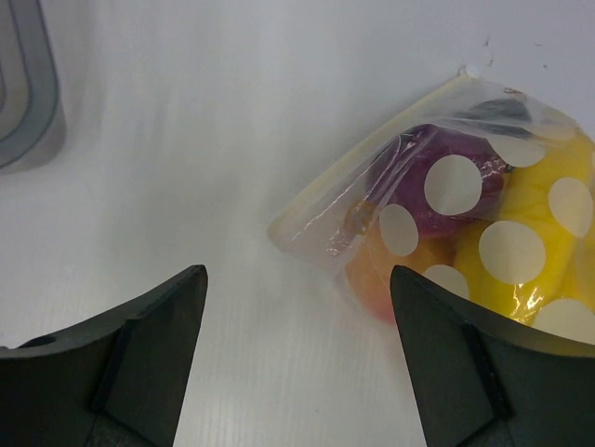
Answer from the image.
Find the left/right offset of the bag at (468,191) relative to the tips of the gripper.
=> Right 83 millimeters
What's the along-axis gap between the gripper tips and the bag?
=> 45 millimeters
